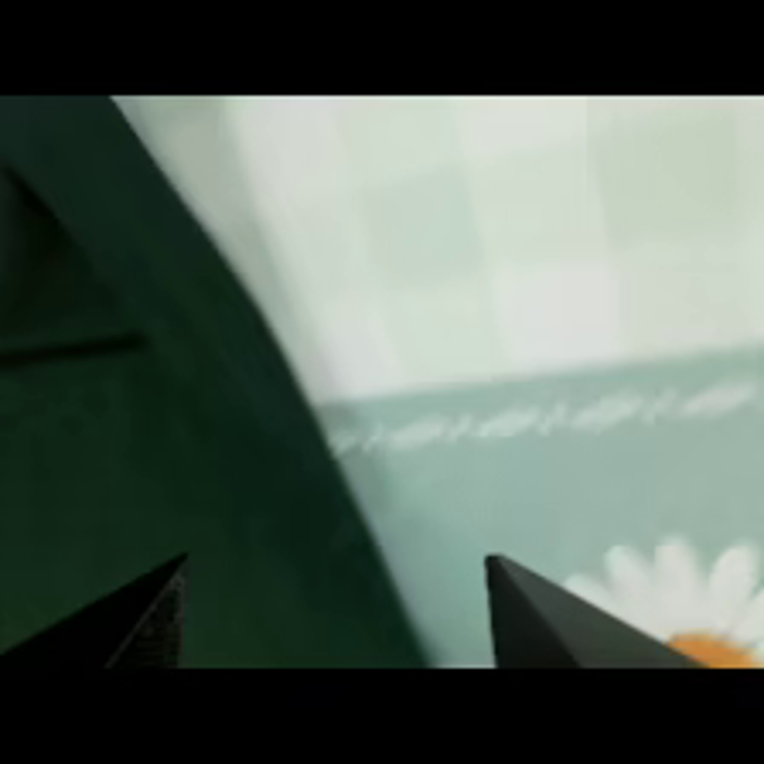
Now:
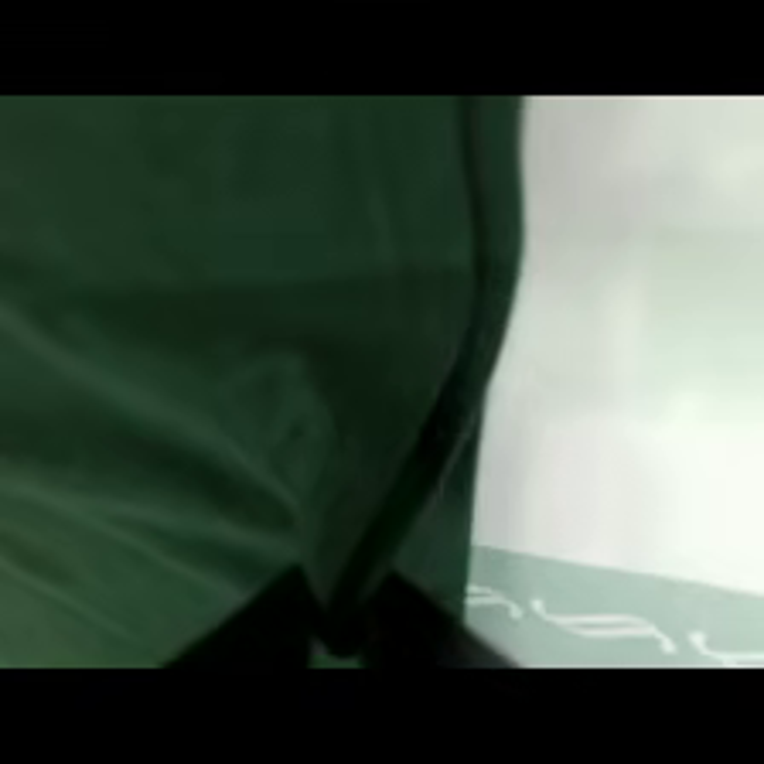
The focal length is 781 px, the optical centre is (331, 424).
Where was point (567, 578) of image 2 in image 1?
[419, 415]
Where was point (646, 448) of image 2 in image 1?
[433, 305]
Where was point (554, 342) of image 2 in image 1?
[370, 252]
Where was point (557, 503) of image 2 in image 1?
[399, 359]
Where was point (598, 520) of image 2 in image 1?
[423, 364]
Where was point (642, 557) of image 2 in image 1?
[454, 383]
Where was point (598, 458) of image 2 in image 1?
[412, 320]
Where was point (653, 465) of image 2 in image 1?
[440, 315]
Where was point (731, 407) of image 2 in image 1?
[464, 265]
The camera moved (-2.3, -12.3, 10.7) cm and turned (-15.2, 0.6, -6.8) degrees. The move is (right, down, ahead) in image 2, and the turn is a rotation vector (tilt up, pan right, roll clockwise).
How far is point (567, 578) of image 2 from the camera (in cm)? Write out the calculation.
Match in image 1: (419, 415)
Lens distortion: small
Without the rotation = (419, 415) rotated by (15.2, -0.6, 6.8) degrees = (427, 213)
Shift in y = 213 - 578 = -365 px
Pixels from centre = 213 - 424 = -211 px
Depth = (focal length × move down - pixels from centre × move ahead) / shift = (781 × (-12.3) - (-211) × 10.7) / (-365) = (-9606.3 - (-2257.7)) / (-365) = -7348.6 / (-365) = 20.1 cm
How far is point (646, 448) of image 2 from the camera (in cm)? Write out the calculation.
Match in image 1: (433, 305)
Lens distortion: small
Without the rotation = (433, 305) rotated by (15.2, -0.6, 6.8) degrees = (460, 93)
Shift in y = 93 - 448 = -355 px
Pixels from centre = 93 - 424 = -331 px
Depth = (focal length × move down - pixels from centre × move ahead) / shift = (781 × (-12.3) - (-331) × 10.7) / (-355) = (-9606.3 - (-3541.7)) / (-355) = -6064.6 / (-355) = 17.1 cm
